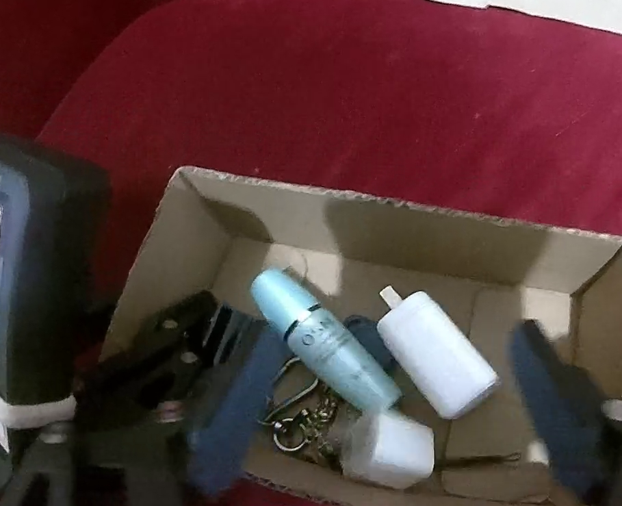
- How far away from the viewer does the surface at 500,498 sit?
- roughly 157 millimetres
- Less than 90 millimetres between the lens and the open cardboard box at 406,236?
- no
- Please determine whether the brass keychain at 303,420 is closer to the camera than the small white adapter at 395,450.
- no
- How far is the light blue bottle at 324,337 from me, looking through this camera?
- roughly 186 millimetres
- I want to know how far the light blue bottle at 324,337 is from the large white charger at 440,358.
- roughly 54 millimetres
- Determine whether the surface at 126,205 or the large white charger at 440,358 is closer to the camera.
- the large white charger at 440,358
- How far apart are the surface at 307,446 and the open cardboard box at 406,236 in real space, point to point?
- roughly 113 millimetres
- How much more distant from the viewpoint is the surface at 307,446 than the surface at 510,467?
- roughly 30 millimetres
